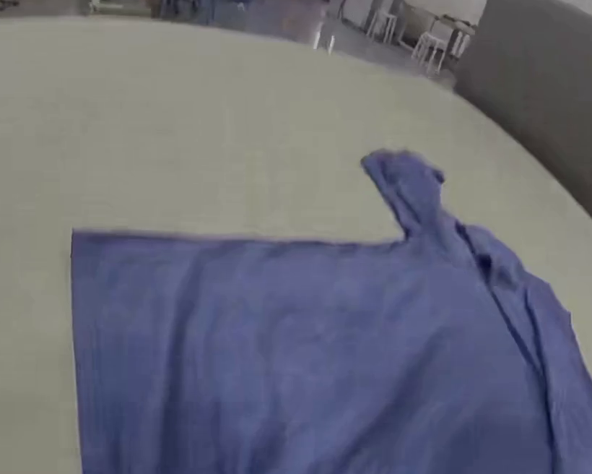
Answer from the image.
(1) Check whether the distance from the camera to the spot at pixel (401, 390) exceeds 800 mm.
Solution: no
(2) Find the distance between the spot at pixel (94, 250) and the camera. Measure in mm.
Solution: approx. 336 mm
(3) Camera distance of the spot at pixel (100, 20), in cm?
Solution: approx. 105.6 cm
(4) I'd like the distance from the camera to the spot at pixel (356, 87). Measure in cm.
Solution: approx. 103.1 cm
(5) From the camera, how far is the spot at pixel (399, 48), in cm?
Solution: approx. 622.7 cm
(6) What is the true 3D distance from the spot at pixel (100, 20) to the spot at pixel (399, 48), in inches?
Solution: approx. 241.1 in
